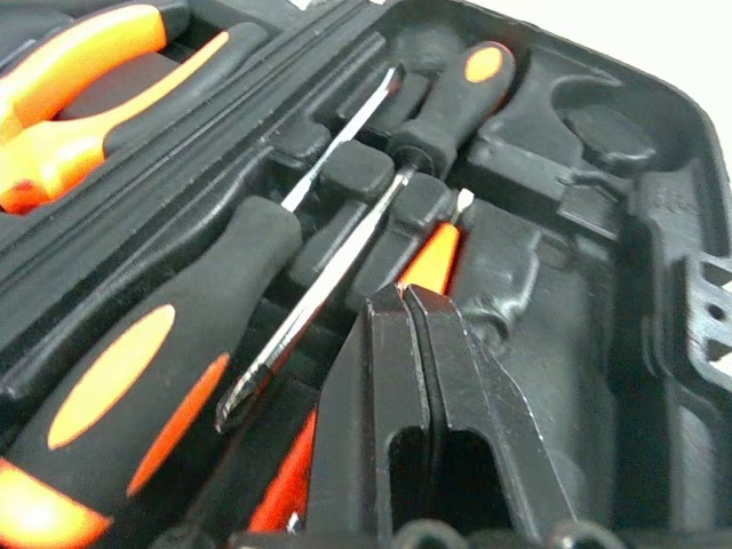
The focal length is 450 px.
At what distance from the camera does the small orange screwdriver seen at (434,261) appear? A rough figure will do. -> Relative to the camera, the small orange screwdriver seen at (434,261) sits at a depth of 114 millimetres.
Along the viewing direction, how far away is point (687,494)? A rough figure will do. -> Point (687,494) has a depth from the camera of 86 millimetres.
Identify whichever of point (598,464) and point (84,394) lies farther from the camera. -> Out of point (598,464) and point (84,394), the one further from the camera is point (598,464).
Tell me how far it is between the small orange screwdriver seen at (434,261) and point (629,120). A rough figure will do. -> From the small orange screwdriver seen at (434,261) to point (629,120) it is 130 millimetres.
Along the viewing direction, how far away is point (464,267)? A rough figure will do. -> Point (464,267) appears at a camera distance of 114 millimetres.
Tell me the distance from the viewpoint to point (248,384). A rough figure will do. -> From the viewpoint of this photo, point (248,384) is 99 millimetres away.
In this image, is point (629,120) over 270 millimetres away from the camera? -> No.
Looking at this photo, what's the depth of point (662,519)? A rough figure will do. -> Relative to the camera, point (662,519) sits at a depth of 86 millimetres.
